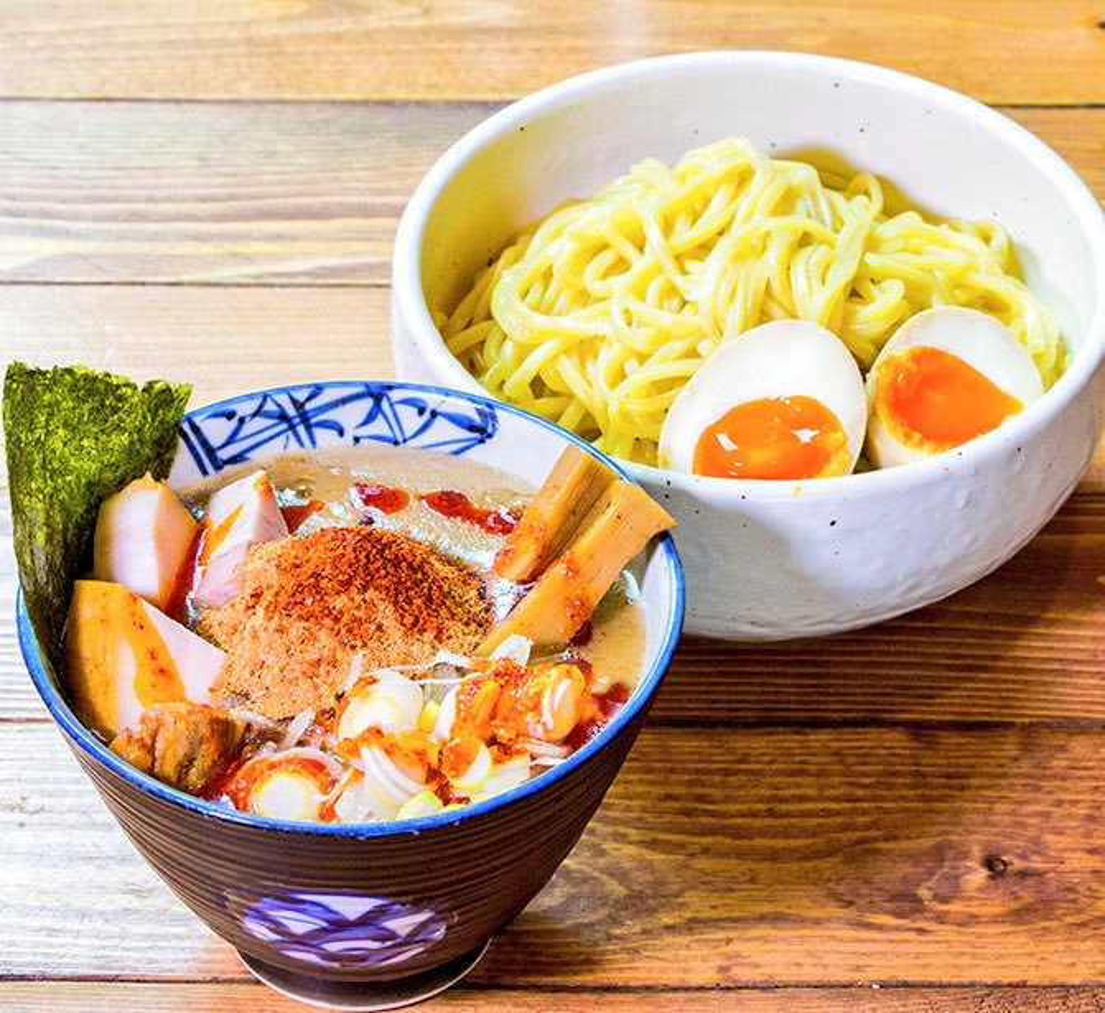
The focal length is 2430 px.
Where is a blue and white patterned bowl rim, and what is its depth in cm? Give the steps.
Position in the image: (382, 425)
Edges: (17, 618), (634, 480)
Apparent span = √((634 - 17)² + (618 - 480)²) = 632 px
Real span ≈ 14.1 cm
Distance from the camera = focal length × real span / apparent span = 2430 × 14.1 / 632 = 54.2 cm
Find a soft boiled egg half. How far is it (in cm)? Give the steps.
Position in the image: (769, 407)
Edges: (661, 440), (862, 381)
Apparent span = √((862 - 661)² + (440 - 381)²) = 209 px
Real span ≈ 5.0 cm
Distance from the camera = focal length × real span / apparent span = 2430 × 5.0 / 209 = 58.1 cm
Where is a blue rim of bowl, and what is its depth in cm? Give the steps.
Position in the image: (396, 826)
Edges: (74, 742), (682, 608)
Apparent span = √((682 - 74)² + (742 - 608)²) = 623 px
Real span ≈ 11.9 cm
Distance from the camera = focal length × real span / apparent span = 2430 × 11.9 / 623 = 46.4 cm
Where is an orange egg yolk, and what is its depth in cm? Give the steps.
Position in the image: (774, 442)
Edges: (695, 447), (847, 437)
Apparent span = √((847 - 695)² + (447 - 437)²) = 152 px
Real span ≈ 3.6 cm
Distance from the camera = focal length × real span / apparent span = 2430 × 3.6 / 152 = 57.6 cm
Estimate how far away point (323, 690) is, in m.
0.493
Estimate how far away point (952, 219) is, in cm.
65.9
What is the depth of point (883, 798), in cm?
55.4
